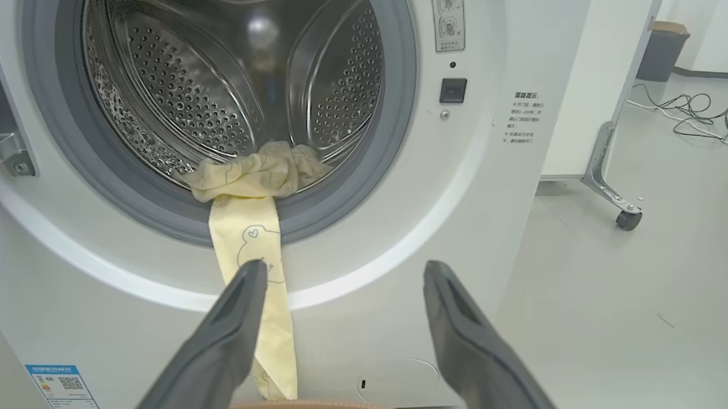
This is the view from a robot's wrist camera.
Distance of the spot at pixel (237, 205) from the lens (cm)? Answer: The spot at pixel (237, 205) sits about 44.6 centimeters away.
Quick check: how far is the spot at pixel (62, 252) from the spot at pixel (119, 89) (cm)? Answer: Straight line: 18.6 centimeters.
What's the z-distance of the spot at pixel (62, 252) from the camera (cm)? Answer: The depth is 40.0 centimeters.
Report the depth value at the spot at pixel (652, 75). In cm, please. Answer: The spot at pixel (652, 75) sits about 264.4 centimeters away.
